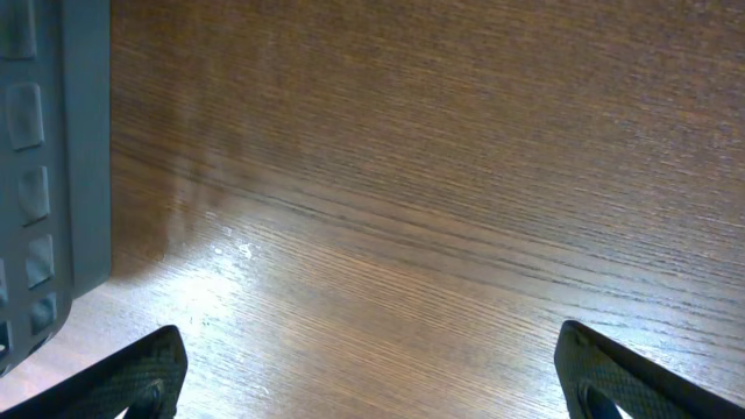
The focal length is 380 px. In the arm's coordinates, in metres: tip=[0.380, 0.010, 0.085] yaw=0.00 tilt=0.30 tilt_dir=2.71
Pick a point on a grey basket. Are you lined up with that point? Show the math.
Grey basket: pixel (55, 178)
Where the gripper would land: (424, 220)
Error right in the picture ≈ -0.168 m
Error up in the picture ≈ 0.018 m
Picture right, in the arm's axes = (cos(yaw), sin(yaw)) = (cos(0.00), sin(0.00)) = (1.000, 0.000)
Picture up, in the arm's axes = (-sin(yaw), cos(yaw)) = (0.000, 1.000)
Move = error right * picture right + error up * picture up = -0.168 * (1.000, 0.000) + 0.018 * (0.000, 1.000) = (-0.168, 0.018) m
Target = tip + move = (0.380, 0.010) + (-0.168, 0.018) = (0.212, 0.028) m
Length of the move = sqrt((-0.168)^2 + 0.018^2) = 0.169 m
Lined up (within 0.02 m)? 0.169 >= 0.02, so no
